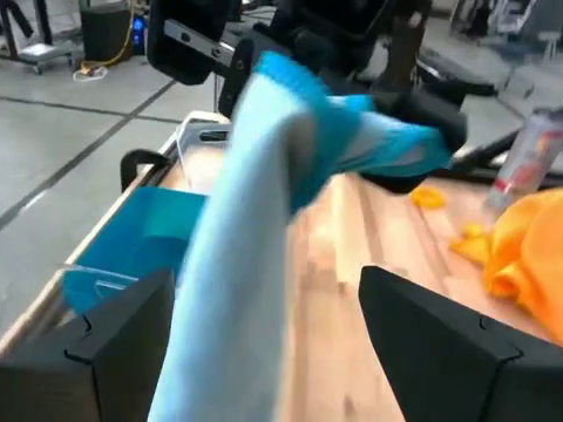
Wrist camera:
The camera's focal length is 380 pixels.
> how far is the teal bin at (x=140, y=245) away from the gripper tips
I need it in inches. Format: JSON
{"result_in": 15.1}
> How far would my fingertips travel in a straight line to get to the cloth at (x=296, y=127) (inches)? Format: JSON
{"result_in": 1.7}
